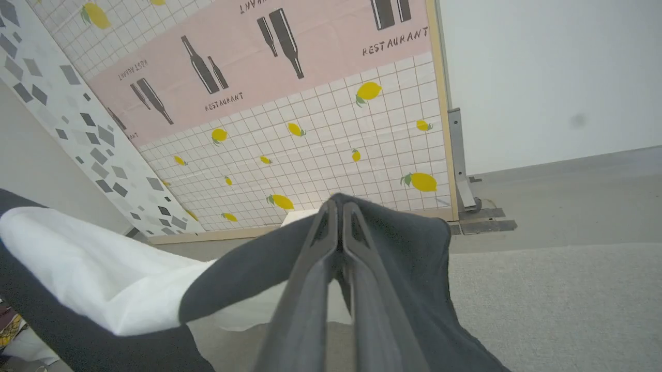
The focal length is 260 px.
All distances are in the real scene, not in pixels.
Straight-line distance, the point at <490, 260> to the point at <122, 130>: 140 cm.
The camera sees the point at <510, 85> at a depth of 80 cm.
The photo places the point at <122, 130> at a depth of 110 cm.
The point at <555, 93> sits 78 cm from the camera.
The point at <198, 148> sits 104 cm from the camera.
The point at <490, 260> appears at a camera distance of 41 cm.
